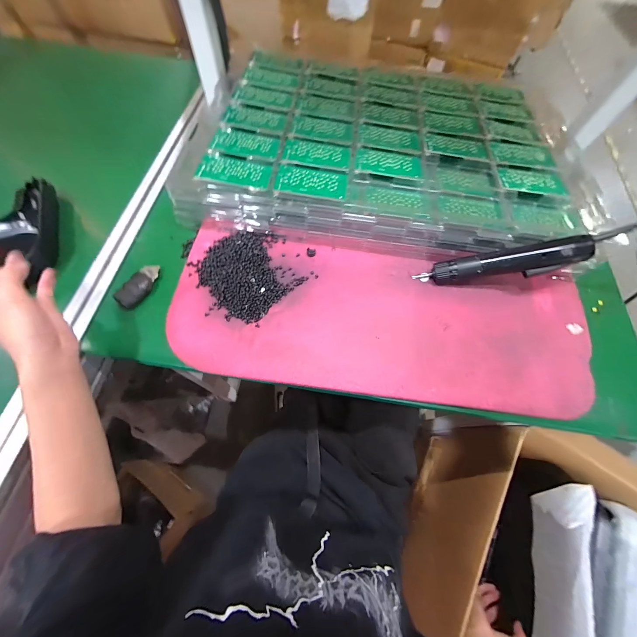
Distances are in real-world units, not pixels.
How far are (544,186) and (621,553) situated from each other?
74.4 centimetres

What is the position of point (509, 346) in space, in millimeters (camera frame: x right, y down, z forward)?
(280, 41, 398)

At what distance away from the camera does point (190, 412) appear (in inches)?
40.25

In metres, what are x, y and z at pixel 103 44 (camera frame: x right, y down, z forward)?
(-0.708, -0.902, 0.895)

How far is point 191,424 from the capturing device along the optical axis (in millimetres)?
1025

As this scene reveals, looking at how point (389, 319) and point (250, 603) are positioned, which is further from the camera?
point (389, 319)

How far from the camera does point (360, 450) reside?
1.485ft

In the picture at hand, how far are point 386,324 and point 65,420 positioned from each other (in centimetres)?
39.3

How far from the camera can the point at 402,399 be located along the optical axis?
0.354 meters

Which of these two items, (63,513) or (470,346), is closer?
(63,513)

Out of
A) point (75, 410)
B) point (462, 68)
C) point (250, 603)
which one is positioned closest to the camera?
point (250, 603)

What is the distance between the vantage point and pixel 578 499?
584 mm

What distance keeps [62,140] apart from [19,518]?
40.19 inches

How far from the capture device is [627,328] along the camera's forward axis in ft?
1.381

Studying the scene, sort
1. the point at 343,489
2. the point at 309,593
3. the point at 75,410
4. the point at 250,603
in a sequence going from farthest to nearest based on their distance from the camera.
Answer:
the point at 343,489, the point at 75,410, the point at 309,593, the point at 250,603

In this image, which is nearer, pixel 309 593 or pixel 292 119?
pixel 309 593

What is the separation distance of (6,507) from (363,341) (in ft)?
1.552

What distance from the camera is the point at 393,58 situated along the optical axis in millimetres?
1589

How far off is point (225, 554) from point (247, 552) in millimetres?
22

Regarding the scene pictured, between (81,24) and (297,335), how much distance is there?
4.146ft

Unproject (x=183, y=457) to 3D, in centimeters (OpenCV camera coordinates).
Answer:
(-41.1, 42.3, 82.7)

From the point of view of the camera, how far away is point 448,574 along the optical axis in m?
0.517

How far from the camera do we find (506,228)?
40.7 centimetres
